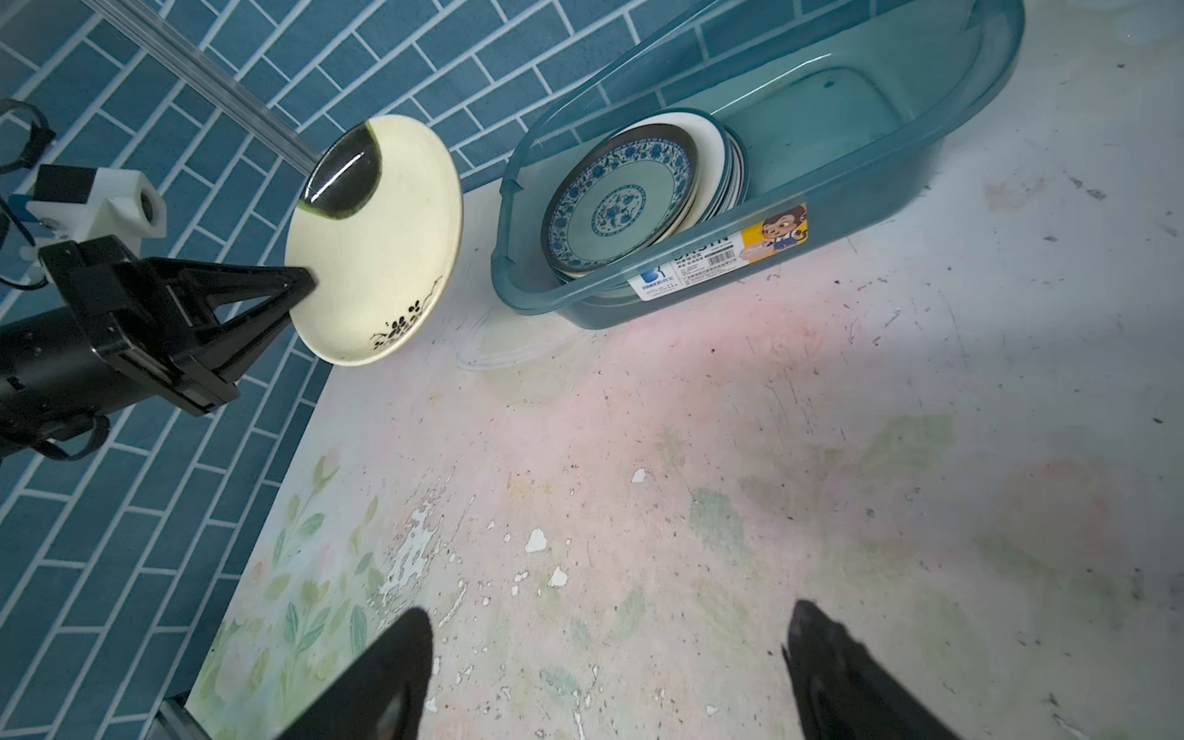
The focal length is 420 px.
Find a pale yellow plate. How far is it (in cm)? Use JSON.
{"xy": [378, 243], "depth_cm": 29.7}
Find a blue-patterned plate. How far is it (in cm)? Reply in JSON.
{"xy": [614, 206], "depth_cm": 38.3}
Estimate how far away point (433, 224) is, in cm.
27.7
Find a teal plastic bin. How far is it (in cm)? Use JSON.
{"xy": [834, 211], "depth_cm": 27.3}
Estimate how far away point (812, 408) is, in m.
0.271
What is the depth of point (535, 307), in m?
0.329
